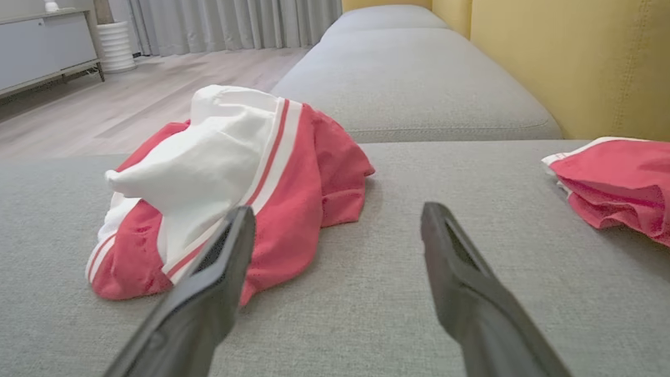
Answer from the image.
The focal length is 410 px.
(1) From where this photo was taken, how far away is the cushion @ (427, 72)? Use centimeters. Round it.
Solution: Maybe 82 cm.
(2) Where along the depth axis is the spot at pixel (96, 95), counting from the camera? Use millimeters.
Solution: Maybe 2529 mm.
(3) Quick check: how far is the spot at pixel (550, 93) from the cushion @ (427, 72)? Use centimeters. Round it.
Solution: Somewhere around 23 cm.
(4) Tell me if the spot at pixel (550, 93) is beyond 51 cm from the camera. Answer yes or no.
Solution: yes
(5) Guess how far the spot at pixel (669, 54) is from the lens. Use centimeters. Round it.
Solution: Approximately 51 cm.
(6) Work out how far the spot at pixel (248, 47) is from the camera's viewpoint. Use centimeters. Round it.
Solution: I'd say 377 cm.
